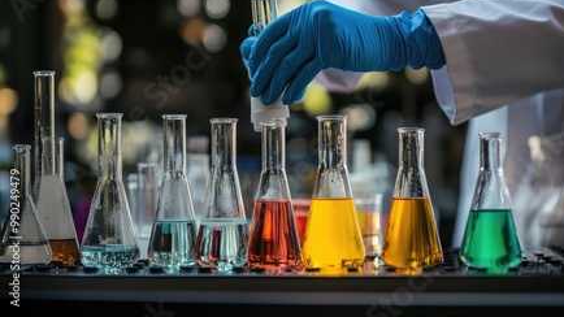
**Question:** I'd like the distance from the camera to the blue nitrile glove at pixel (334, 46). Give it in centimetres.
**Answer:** 123.0 cm

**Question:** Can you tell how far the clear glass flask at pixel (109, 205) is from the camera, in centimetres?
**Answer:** 114.8 cm

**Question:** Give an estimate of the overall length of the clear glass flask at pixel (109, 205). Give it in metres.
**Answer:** 0.135 m

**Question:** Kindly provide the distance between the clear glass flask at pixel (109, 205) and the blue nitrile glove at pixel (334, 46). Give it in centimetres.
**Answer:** 25.3 cm

